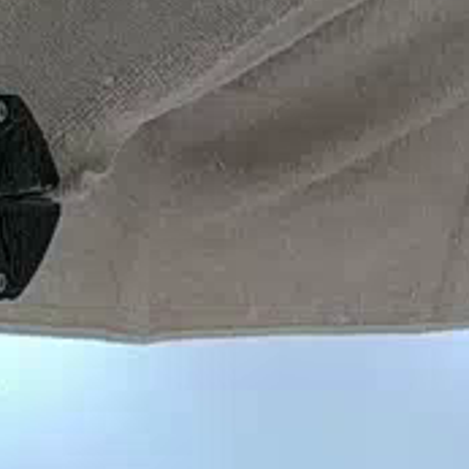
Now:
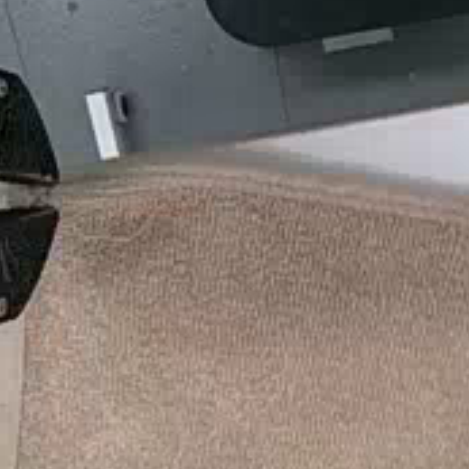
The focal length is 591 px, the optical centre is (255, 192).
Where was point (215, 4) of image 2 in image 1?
out of view
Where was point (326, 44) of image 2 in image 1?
out of view
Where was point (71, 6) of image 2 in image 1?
out of view
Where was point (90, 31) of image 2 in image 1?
out of view
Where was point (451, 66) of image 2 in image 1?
out of view
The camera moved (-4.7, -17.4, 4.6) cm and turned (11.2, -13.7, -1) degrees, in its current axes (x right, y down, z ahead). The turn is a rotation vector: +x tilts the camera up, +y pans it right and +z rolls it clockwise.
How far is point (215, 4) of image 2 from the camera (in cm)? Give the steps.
In image 1: out of view, so can't triangulate
Depth ~ 62.8 cm
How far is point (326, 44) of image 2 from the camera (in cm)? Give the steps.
In image 1: out of view, so can't triangulate
Depth ~ 93.1 cm
